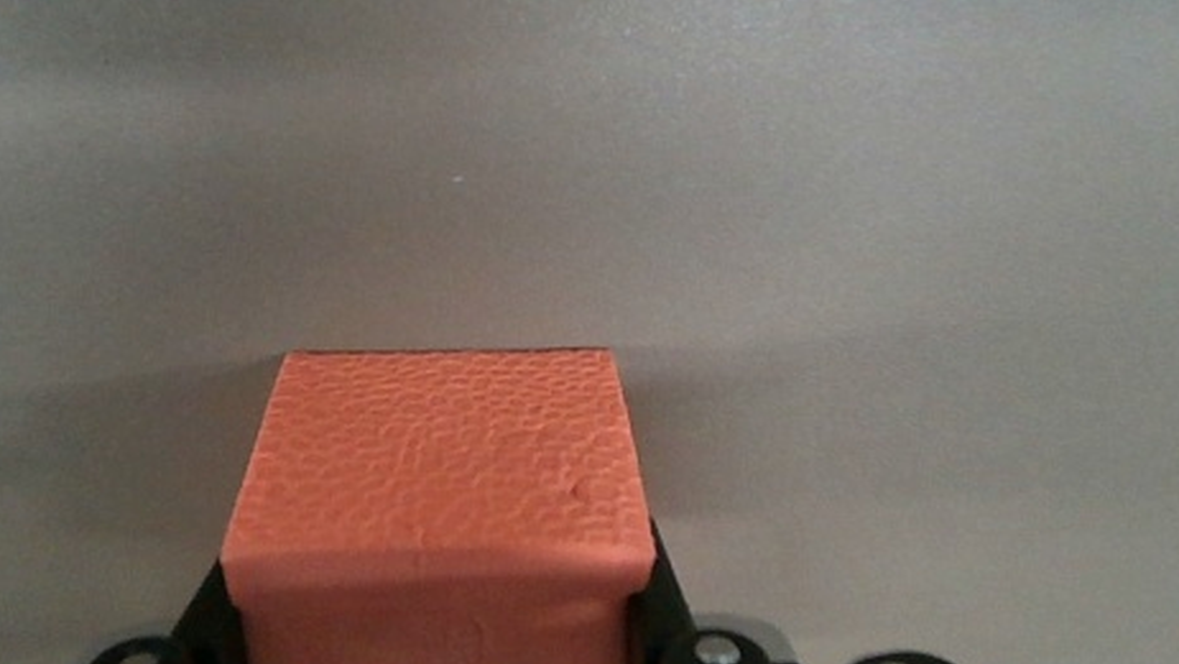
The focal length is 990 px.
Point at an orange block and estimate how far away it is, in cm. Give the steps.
Location: (437, 545)
Edges: (228, 582), (644, 582)
Size in pixels = 644 − 228 = 416 px
Real size ≈ 5.4 cm
Depth = focal length × real size / size in pixels = 990 × 5.4 / 416 = 12.9 cm
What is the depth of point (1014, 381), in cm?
18.5
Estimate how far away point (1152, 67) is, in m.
0.169
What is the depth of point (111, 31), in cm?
15.9
